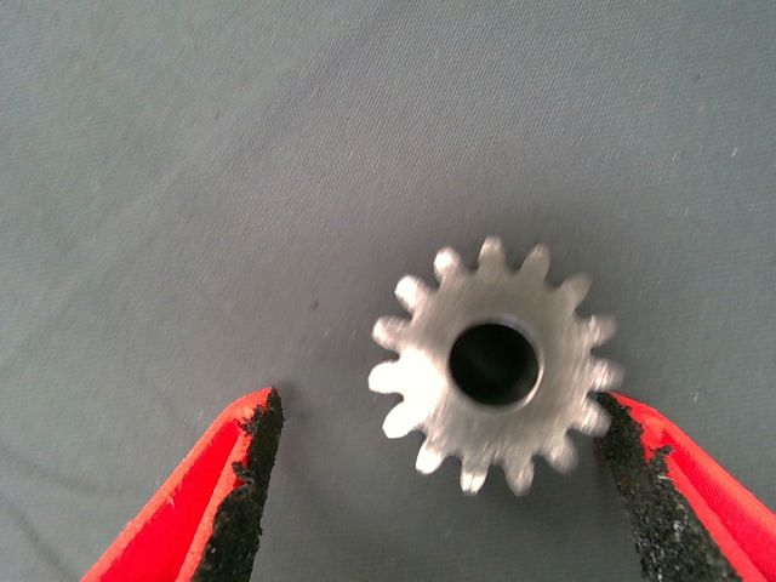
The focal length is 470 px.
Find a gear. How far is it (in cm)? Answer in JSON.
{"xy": [494, 372], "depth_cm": 9.2}
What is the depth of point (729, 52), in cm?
10.3
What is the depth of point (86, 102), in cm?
11.4
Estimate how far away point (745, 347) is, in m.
0.100
